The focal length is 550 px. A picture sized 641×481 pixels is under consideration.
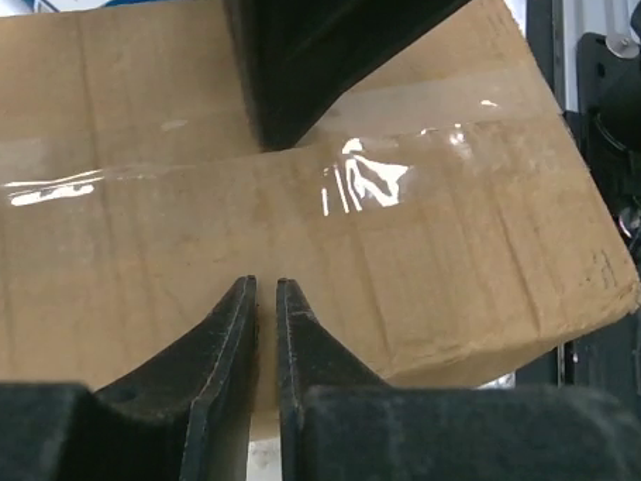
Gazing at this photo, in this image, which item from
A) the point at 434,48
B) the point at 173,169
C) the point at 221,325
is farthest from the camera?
the point at 434,48

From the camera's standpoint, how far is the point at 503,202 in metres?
0.17

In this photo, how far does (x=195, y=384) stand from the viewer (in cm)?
8.0

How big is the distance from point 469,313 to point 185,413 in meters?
0.11

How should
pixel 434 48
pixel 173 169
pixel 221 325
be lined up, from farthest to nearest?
pixel 434 48 → pixel 173 169 → pixel 221 325

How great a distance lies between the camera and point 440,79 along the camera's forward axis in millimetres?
187

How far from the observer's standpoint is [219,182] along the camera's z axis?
6.44 inches

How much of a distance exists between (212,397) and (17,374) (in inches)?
3.50

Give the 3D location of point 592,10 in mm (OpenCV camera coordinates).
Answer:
(252, -213, 515)

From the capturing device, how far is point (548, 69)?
0.48 metres

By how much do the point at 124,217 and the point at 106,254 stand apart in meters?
0.01

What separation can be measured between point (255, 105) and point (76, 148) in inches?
2.37

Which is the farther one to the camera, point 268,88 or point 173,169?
point 173,169

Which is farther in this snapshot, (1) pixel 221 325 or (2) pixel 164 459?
(1) pixel 221 325

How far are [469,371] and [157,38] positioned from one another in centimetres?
14.6

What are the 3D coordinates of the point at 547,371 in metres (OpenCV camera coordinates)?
(0.143, 0.082, 0.358)

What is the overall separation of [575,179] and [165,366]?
0.15m

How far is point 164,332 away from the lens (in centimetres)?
14.7

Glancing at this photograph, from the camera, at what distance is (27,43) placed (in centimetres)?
17.5

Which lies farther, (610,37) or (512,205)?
(610,37)

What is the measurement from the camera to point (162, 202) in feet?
0.52

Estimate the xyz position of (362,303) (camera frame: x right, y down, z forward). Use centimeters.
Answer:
(1.2, 1.8, 15.6)

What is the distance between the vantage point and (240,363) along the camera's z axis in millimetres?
112
